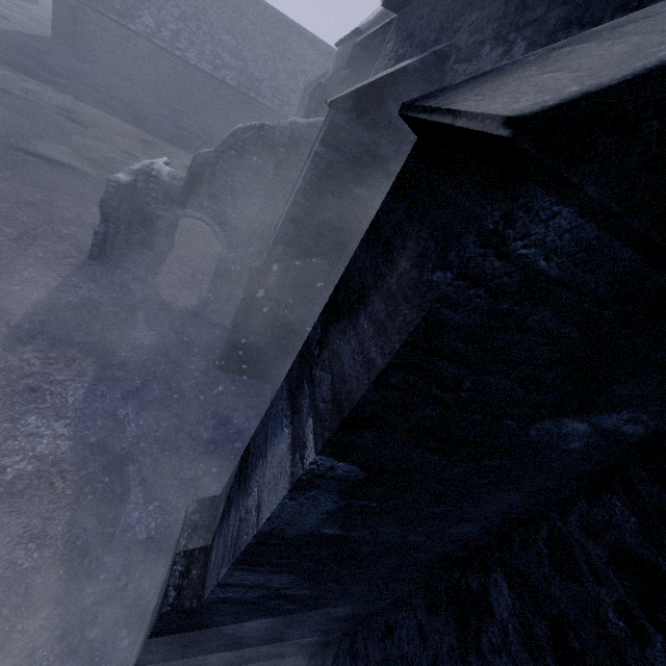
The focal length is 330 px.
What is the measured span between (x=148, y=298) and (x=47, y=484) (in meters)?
4.12

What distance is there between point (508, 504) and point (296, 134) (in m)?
7.82

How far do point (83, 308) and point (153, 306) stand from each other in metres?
1.19

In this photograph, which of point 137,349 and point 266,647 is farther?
point 137,349

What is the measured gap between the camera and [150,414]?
16.7ft

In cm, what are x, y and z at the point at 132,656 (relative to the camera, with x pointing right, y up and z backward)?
(-175, -282, -290)

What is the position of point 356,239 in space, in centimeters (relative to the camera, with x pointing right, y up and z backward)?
(34, 134, -480)

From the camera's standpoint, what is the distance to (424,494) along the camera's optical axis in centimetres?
124

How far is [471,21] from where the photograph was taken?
141 inches

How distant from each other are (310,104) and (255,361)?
41.2 feet

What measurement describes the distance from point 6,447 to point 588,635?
18.1ft

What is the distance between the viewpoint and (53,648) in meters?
2.97

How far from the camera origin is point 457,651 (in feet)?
5.09

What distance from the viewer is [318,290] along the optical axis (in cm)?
561

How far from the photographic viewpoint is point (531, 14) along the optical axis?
2.64 meters

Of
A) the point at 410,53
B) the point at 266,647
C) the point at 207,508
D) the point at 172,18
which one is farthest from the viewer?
the point at 172,18

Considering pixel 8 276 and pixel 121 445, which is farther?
pixel 8 276

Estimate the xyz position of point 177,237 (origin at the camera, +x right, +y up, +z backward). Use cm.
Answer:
(-449, 275, -962)

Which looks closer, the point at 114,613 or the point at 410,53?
the point at 114,613

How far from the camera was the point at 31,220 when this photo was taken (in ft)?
23.9

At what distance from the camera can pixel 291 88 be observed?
89.2 feet

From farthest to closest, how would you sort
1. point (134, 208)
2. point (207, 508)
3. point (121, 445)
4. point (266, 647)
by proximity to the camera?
point (134, 208), point (121, 445), point (266, 647), point (207, 508)

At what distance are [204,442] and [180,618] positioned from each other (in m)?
3.47
